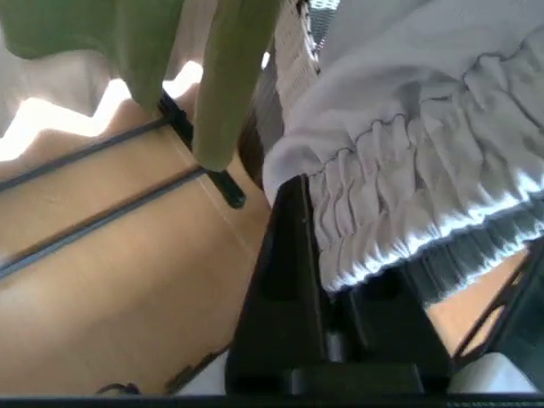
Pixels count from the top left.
Which of pixel 15,279 and pixel 219,239 is at the front, depth-wise?
Pixel 15,279 is nearer.
Estimate the real-world distance between pixel 156,144 and pixel 164,133.
Around 3.7 centimetres.
Camera-to-pixel 195,252 range?
82.5 centimetres from the camera.
Report the depth value at pixel 164,133.
Approximately 91.9 centimetres.
Camera distance of pixel 156,144?
I'd estimate 90.2 centimetres.
More than 30 centimetres between the camera and pixel 53,255? Return a boolean.
true
What's the range from the camera to pixel 171,368?
Roughly 71.7 centimetres from the viewpoint.
